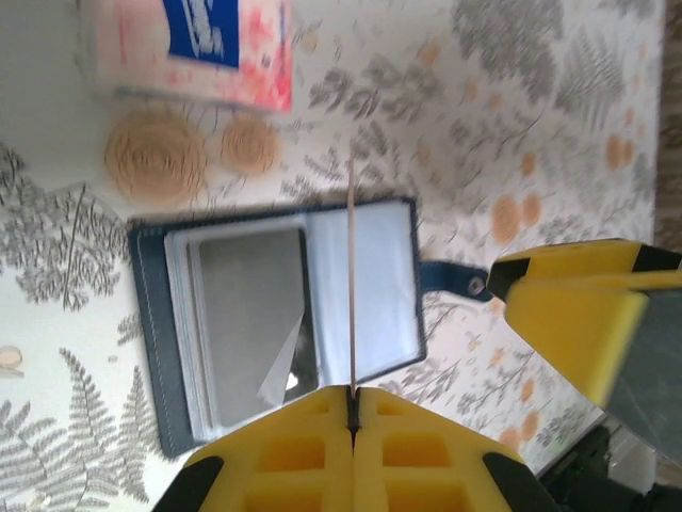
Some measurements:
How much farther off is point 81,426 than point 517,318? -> 2.2 cm
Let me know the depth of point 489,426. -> 34.4 cm
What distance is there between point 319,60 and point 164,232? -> 11.9 cm
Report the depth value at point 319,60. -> 21.5 cm
